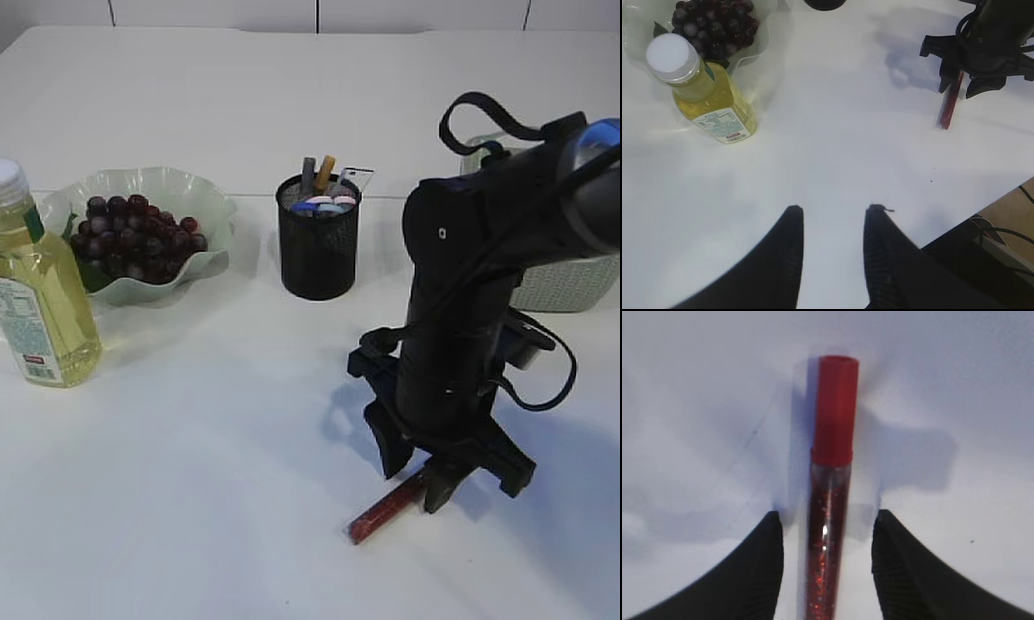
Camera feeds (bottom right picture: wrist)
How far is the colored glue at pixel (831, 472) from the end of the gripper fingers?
Approximately 2.6 centimetres
